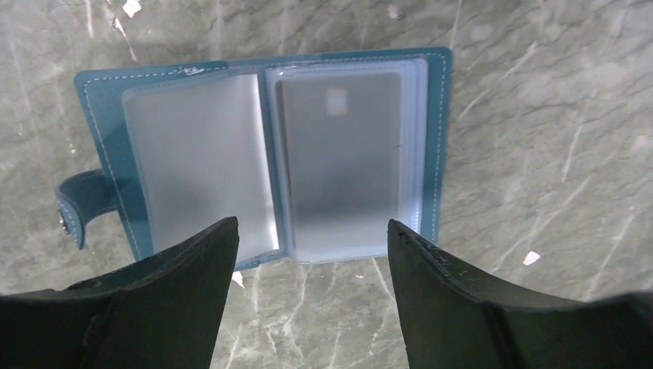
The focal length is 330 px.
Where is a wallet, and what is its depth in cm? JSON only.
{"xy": [291, 142], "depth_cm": 15.1}
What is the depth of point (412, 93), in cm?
14.7
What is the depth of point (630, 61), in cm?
15.4
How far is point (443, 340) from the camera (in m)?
0.079
